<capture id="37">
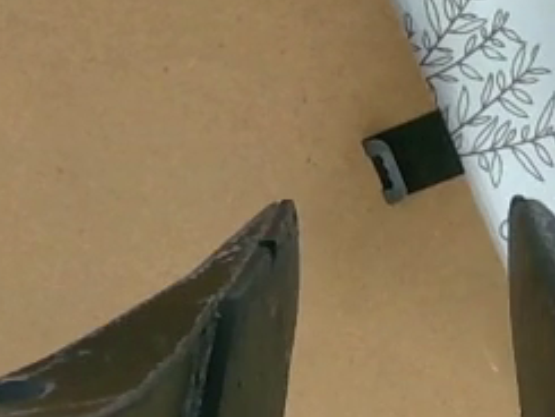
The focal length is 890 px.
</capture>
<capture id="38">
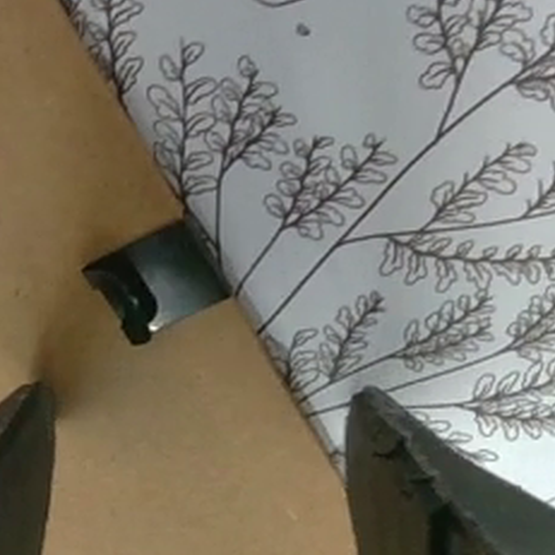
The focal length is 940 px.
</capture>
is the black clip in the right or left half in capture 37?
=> Right
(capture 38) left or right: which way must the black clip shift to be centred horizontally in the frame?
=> Right
